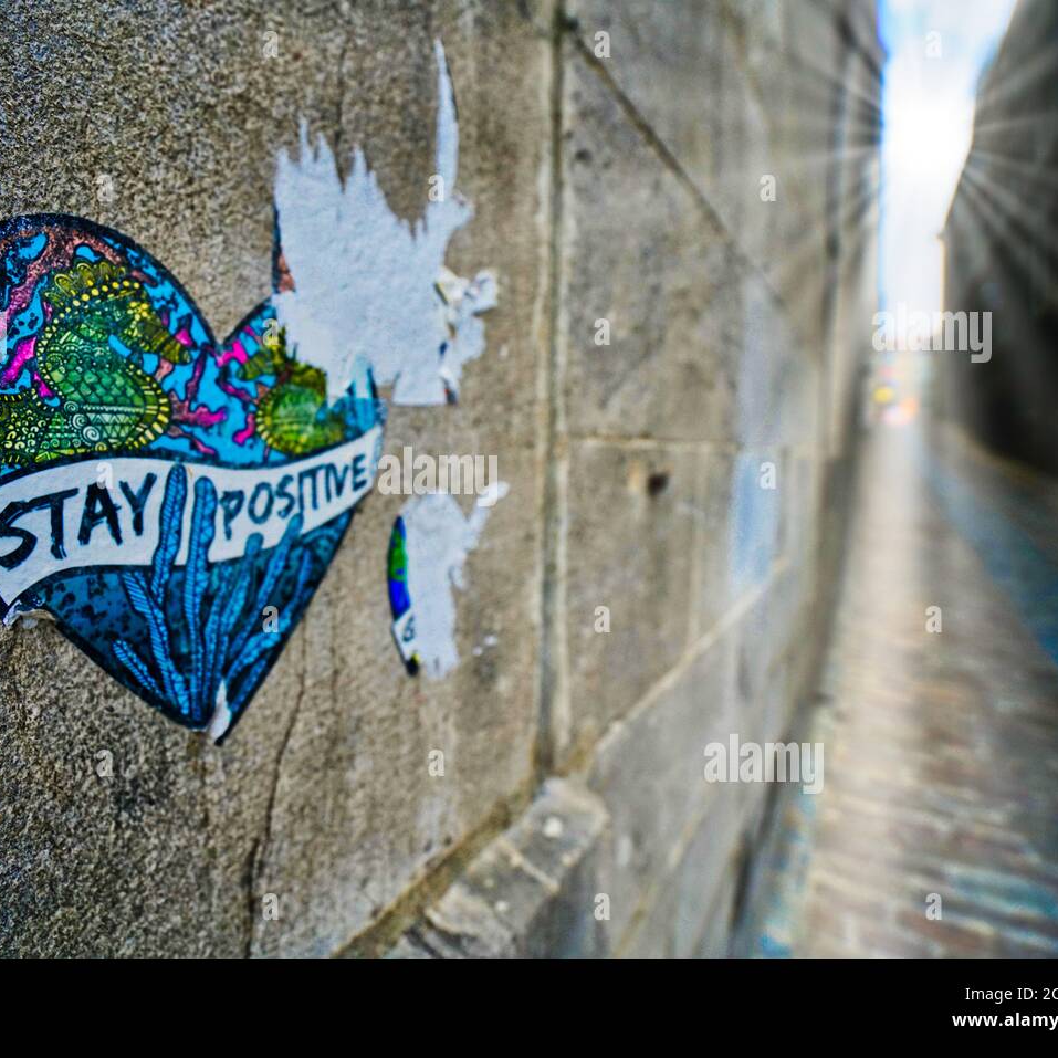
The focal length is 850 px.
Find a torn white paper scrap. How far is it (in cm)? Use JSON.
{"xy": [379, 269], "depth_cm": 17.5}
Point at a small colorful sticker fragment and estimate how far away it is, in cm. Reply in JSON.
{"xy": [402, 598], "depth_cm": 18.9}
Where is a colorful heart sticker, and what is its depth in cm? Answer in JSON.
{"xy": [137, 460], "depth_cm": 13.1}
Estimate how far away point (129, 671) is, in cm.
13.3
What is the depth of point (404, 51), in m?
0.18
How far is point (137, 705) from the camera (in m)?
0.13
